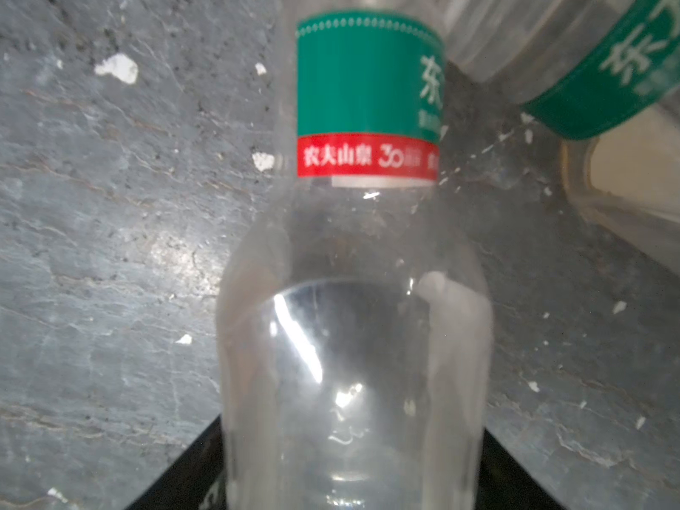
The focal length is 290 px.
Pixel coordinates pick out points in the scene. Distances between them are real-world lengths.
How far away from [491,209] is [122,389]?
162 millimetres

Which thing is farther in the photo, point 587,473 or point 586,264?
point 587,473

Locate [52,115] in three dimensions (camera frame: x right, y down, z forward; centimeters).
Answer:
(-9.5, -4.4, 9.8)

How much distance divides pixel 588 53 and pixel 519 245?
0.066 m

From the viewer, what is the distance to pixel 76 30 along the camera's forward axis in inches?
3.66

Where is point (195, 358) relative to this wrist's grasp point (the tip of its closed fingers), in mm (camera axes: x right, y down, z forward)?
(-60, -12, 22)

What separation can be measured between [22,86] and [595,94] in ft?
0.541

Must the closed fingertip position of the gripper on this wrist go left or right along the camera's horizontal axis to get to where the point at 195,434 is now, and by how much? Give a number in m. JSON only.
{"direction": "left", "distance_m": 0.063}

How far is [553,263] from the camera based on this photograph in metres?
0.113

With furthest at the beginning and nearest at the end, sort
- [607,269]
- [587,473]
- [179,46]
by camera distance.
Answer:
[587,473]
[607,269]
[179,46]

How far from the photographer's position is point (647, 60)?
57 millimetres

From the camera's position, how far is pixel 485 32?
2.48 inches

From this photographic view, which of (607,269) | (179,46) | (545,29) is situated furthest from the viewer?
(607,269)

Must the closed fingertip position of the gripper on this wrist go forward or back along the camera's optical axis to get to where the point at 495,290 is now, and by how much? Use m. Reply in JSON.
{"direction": "forward", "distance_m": 0.021}

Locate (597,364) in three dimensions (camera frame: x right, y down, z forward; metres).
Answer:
(0.115, 0.046, 0.124)

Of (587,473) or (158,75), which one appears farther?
(587,473)

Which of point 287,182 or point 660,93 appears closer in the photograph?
point 660,93

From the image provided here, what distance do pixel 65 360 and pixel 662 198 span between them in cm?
24.3

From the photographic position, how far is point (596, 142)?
104mm

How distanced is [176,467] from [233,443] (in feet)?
0.049

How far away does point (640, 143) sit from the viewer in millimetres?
105

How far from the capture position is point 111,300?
111mm

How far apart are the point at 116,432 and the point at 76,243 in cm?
7.6

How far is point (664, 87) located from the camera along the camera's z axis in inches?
2.31

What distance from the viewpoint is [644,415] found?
0.130 m

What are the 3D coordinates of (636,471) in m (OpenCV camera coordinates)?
(0.147, 0.100, 0.137)

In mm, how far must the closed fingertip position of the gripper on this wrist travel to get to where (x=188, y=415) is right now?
72
